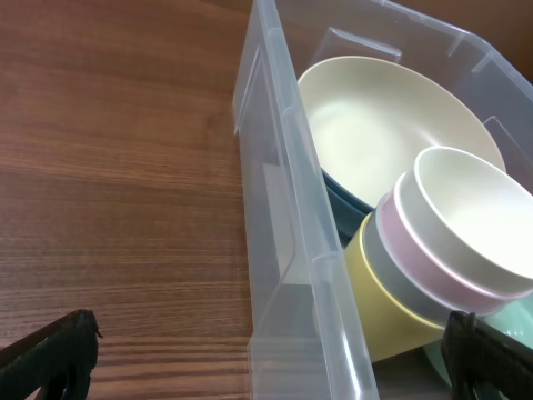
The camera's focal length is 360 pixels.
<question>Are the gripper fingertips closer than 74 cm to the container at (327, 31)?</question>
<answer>Yes.</answer>
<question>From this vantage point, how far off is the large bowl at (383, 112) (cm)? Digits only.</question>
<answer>37.9</answer>
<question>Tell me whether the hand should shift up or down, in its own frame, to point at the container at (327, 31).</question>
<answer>up</answer>
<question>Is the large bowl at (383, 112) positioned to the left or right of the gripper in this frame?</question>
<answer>right</answer>
